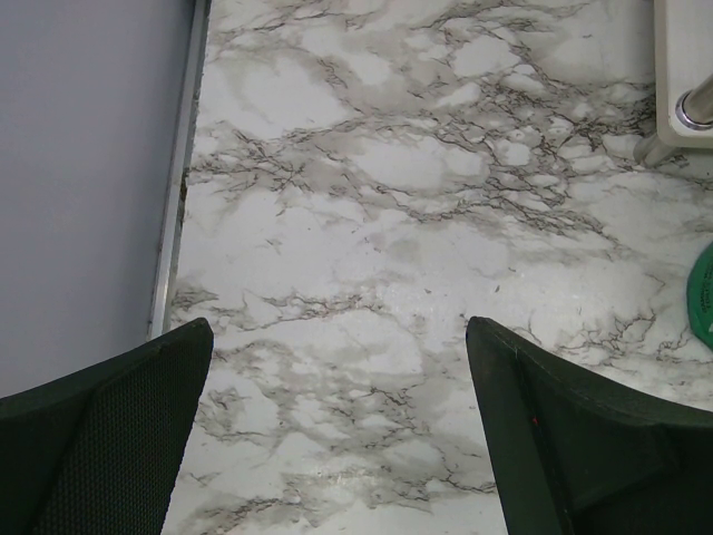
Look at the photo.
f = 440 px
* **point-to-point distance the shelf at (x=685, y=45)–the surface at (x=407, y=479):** 37.5 cm.
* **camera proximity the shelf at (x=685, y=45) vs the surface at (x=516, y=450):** The surface at (x=516, y=450).
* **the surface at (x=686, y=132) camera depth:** 29.2 cm.
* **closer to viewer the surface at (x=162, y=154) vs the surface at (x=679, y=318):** The surface at (x=679, y=318).
